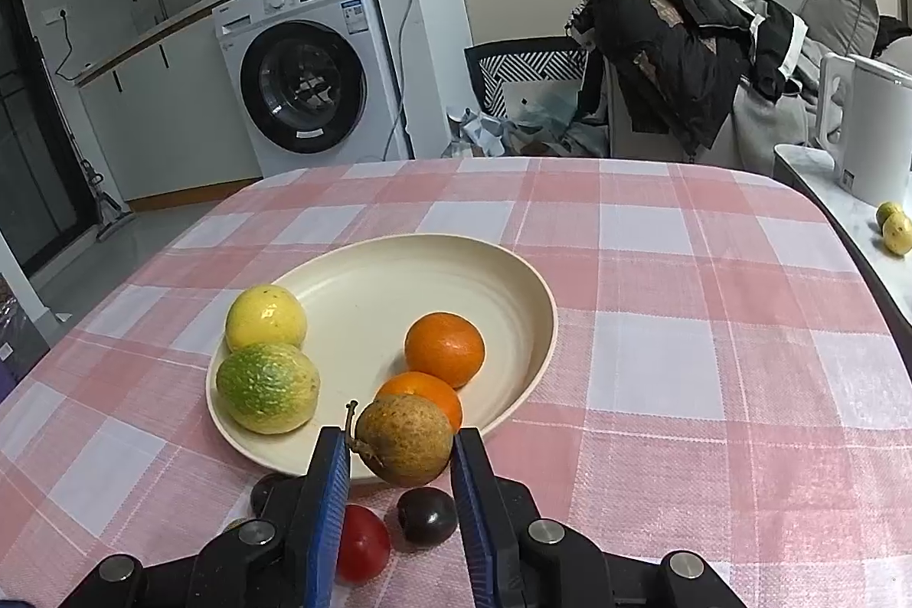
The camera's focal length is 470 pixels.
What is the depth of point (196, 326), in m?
0.363
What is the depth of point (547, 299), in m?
0.250
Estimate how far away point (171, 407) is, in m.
0.287
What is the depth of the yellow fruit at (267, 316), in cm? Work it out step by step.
Physical span ≈ 4.8 cm
Edges: (226, 319), (305, 314)
Span in the image = √((305 − 226)² + (319 − 314)²) = 79 px
Depth = focal length × physical span / span in the image = 470 × 4.8 / 79 = 28.6 cm
